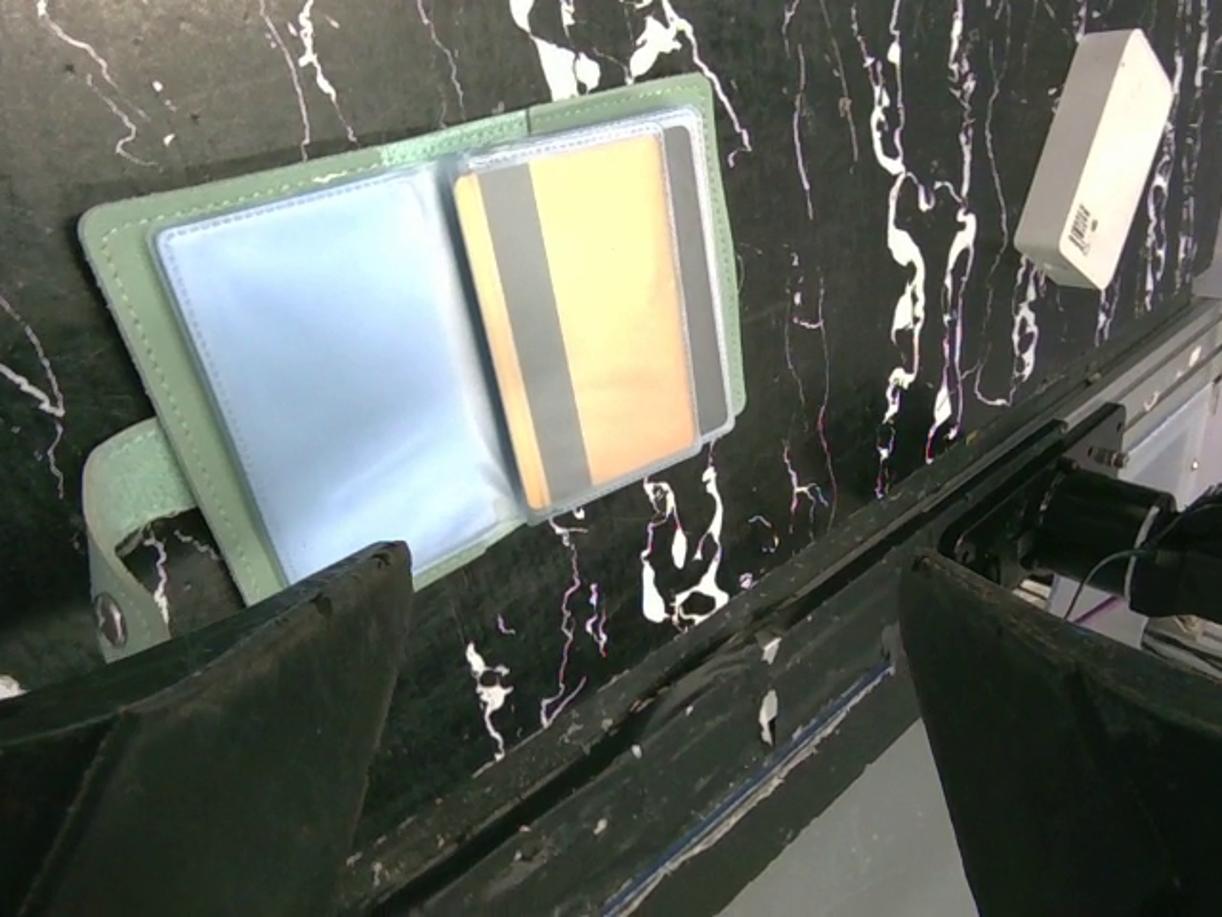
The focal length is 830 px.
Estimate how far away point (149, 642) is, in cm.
13.7
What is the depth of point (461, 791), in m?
0.253
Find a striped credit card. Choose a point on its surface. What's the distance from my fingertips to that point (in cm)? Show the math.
Where the fingertips would meet: at (651, 565), depth ≈ 14.9 cm
Striped credit card: at (581, 211), depth ≈ 19.9 cm
Forward = object depth - fingertip depth = 19.9 - 14.9 = 5.0 cm
Right of the fingertips ≈ -1.8 cm
Down from the fingertips ≈ -7.9 cm
Straight-line distance = sqrt(forward^2 + right^2 + down^2) = sqrt(5.0^2 + (-1.8)^2 + (-7.9)^2) = 9.5 cm
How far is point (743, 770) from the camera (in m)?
0.355
